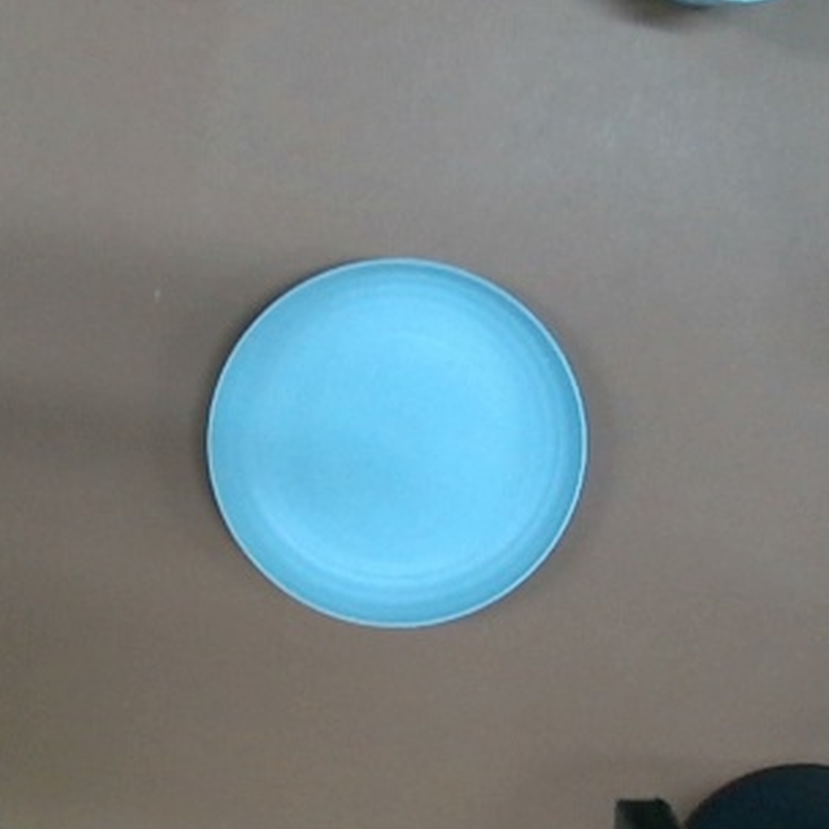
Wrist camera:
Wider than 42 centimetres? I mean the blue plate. No.
